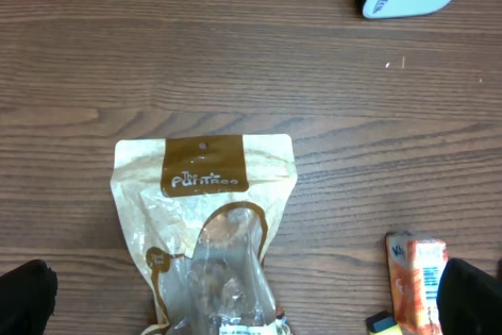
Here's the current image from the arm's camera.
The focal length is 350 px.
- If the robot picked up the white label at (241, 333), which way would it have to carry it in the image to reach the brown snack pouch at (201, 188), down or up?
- up
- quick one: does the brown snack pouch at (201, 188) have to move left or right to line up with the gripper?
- right
